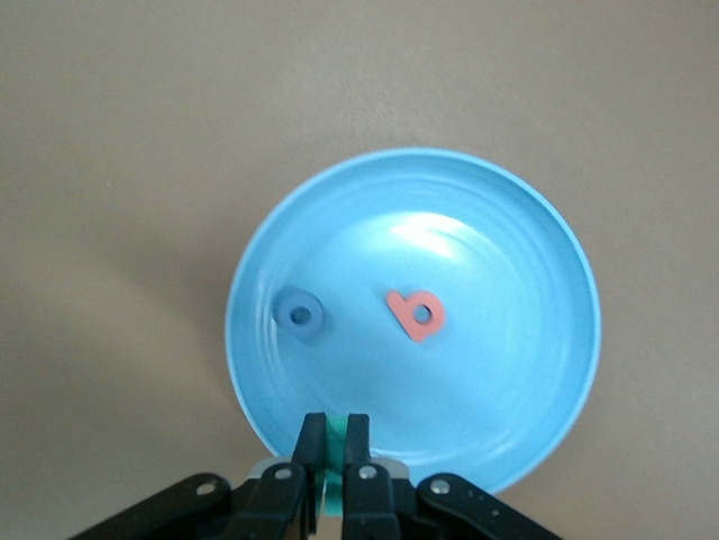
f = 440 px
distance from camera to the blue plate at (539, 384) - 251mm
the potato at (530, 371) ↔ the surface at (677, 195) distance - not in this picture
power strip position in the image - power strip not found
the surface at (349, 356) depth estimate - 251mm
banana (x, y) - not in view
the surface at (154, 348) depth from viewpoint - 255mm
